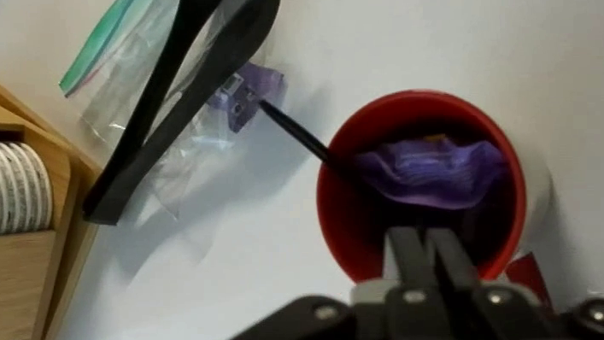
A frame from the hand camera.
Question: Give me the depth of the spot at pixel (129, 109). Measure in centimeters.
Answer: 47.4

Question: Does the camera see the spot at pixel (428, 155) at a greater distance than the spot at pixel (232, 279)? Return a boolean.
Answer: False

Question: how much further back is the spot at pixel (126, 45) compared to the spot at pixel (565, 26)
Measure in centimeters.
Answer: 14.6

Question: Compare the depth of the spot at pixel (305, 337) and the spot at pixel (77, 273); which is closer to the camera?
Answer: spot at pixel (305, 337)

Question: Work out how far the spot at pixel (129, 109) is from the spot at pixel (565, 26). Measure in centimeters.
Answer: 30.5

